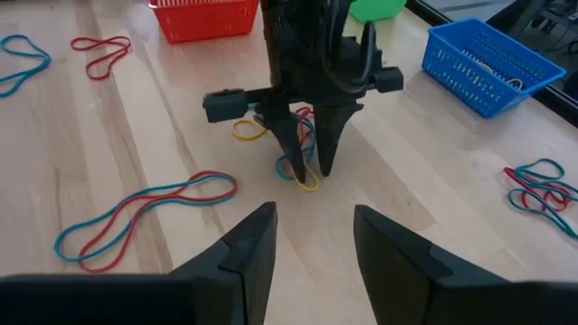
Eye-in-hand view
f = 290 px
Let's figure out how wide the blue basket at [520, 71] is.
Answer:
roughly 144mm
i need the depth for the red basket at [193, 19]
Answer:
roughly 391mm
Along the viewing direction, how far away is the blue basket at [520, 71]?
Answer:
roughly 416mm
